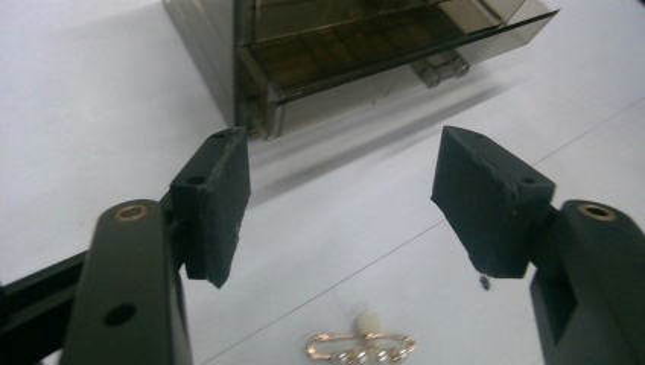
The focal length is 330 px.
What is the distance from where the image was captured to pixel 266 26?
14.2 cm

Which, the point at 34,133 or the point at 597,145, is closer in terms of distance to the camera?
the point at 34,133

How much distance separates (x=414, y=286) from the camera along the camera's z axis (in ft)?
0.61

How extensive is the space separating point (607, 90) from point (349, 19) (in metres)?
0.31

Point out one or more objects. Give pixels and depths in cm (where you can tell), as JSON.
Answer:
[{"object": "smoky drawer box", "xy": [365, 53]}, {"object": "gold brooch", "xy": [362, 345], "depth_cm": 16.5}]

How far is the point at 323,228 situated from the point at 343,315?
48 mm

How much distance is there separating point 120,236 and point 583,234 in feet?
0.31

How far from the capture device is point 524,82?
296 mm

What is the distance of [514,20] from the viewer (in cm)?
25.3

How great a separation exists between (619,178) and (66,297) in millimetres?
360

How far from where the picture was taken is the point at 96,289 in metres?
0.06

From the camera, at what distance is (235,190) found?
0.10 meters

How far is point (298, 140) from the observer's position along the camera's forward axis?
213 millimetres

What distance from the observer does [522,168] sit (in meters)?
0.08

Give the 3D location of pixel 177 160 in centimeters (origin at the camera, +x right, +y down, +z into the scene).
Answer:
(-8.3, -1.3, 18.9)

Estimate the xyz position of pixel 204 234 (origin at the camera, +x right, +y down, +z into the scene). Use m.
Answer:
(-0.029, 0.013, 0.080)

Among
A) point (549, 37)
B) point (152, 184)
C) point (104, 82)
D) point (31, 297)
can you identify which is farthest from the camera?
point (549, 37)

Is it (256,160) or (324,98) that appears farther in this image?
(256,160)
